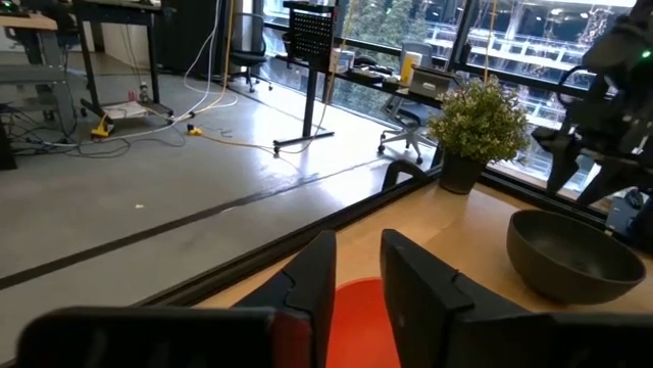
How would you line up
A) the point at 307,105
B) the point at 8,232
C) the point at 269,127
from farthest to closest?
the point at 269,127, the point at 307,105, the point at 8,232

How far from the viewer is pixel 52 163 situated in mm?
2316

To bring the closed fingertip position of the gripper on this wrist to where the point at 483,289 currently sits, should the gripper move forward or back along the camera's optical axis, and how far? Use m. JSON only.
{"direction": "back", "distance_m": 0.042}

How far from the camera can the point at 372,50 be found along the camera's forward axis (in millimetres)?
3861

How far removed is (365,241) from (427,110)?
3.05 metres

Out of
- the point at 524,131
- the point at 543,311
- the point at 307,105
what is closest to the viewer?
the point at 543,311

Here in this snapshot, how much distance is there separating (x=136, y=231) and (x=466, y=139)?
1827 mm

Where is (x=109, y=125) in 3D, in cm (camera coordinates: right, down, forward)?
(-195.0, -55.0, 290.1)

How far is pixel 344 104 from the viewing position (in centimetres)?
441.6

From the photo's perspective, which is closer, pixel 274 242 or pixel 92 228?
pixel 274 242

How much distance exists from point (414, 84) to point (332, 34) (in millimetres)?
690

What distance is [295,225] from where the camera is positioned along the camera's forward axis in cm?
211.5

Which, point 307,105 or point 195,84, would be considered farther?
point 195,84

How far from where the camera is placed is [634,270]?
41.6 centimetres

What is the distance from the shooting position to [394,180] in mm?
708

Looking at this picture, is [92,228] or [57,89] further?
[57,89]

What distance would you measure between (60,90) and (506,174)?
10.592 feet

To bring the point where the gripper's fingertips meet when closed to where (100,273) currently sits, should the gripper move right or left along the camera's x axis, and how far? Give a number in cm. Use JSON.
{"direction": "left", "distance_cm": 106.9}

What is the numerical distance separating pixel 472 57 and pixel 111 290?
3.77 m

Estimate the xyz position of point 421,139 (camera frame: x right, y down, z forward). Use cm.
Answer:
(97.6, -50.5, 349.4)

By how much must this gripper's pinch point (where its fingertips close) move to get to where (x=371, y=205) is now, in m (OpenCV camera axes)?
(0.063, 0.013, 0.465)

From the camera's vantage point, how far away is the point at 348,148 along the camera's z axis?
3.49m

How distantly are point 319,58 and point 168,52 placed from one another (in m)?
3.41

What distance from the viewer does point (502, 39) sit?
3448 mm

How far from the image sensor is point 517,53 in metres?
3.40

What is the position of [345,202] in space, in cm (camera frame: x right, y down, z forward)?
(11.7, 11.5, 245.7)

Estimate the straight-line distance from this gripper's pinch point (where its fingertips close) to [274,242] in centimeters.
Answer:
34.3
